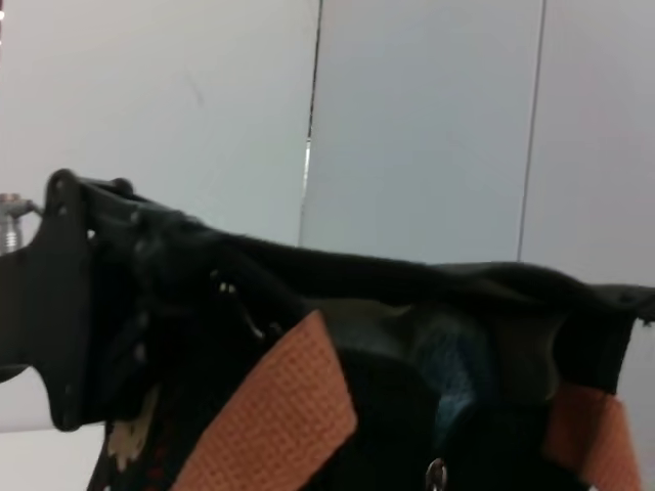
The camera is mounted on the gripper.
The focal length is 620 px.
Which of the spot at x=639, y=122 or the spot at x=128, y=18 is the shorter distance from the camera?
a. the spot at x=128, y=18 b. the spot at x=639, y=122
b
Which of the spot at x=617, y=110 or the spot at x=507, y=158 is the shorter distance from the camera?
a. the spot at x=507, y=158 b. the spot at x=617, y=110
b
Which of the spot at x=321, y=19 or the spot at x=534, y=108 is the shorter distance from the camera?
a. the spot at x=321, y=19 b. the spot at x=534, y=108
b
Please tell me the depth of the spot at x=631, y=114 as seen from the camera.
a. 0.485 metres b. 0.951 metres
a
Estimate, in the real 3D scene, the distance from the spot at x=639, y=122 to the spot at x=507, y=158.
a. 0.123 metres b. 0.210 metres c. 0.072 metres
a
